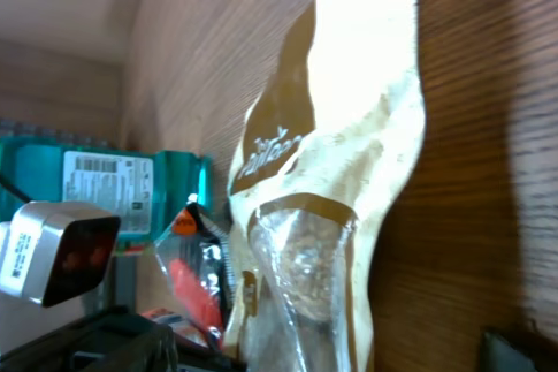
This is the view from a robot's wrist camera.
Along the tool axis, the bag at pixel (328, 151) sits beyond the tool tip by 4.1 cm.
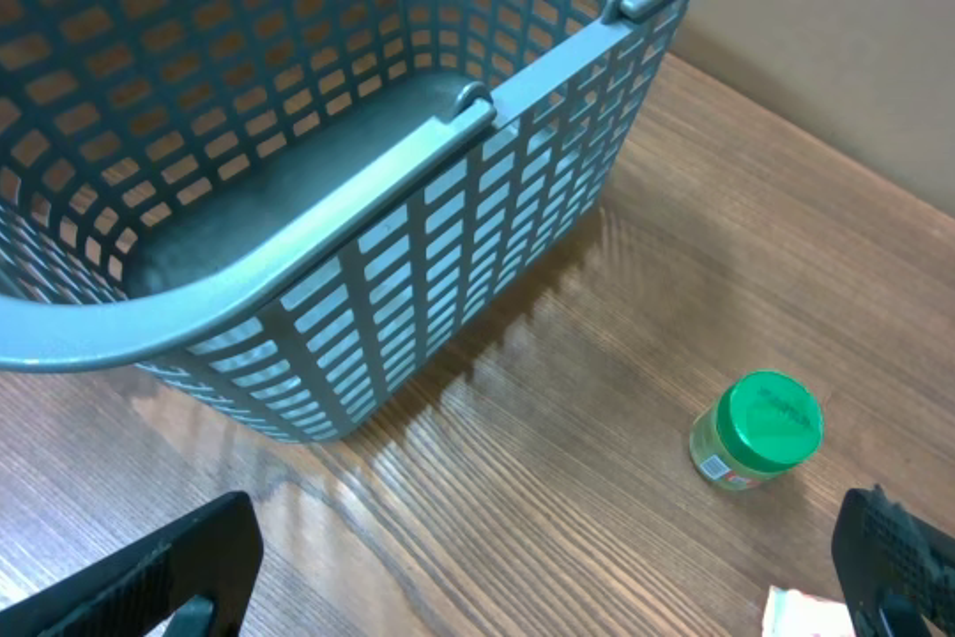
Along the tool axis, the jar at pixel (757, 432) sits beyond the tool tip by 23.3 cm.
